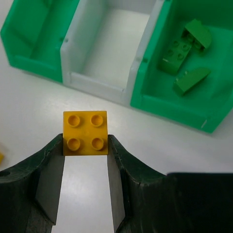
the orange brick near [85, 132]_width:
1.2 inches
farther from camera (the orange brick near [85, 132] vs the bins near [30, 66]):
the bins
